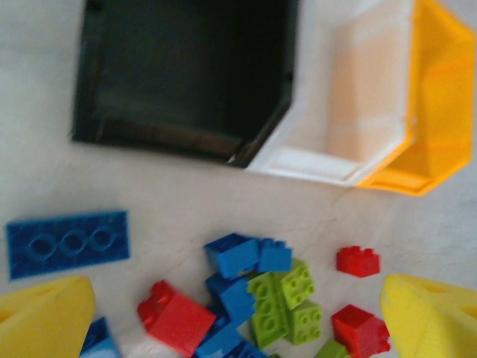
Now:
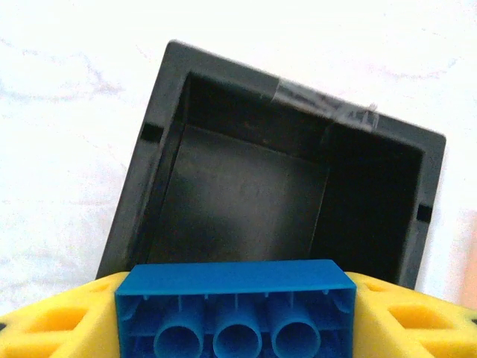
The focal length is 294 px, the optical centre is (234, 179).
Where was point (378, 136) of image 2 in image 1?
out of view
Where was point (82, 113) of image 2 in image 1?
out of view
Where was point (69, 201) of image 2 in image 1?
out of view
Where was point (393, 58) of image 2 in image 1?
out of view
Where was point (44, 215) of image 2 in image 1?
out of view
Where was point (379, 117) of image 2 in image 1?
out of view
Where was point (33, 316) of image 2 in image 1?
on the gripper
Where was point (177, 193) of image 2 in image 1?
out of view
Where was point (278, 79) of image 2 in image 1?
out of view
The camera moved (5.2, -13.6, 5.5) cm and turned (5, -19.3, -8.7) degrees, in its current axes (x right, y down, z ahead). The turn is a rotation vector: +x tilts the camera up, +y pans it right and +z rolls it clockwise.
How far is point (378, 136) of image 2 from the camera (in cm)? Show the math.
Match in image 1: out of view, so can't triangulate
Depth by eye: about 11.8 cm
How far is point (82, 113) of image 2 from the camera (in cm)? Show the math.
Match in image 1: out of view, so can't triangulate
Depth by eye: about 17.0 cm
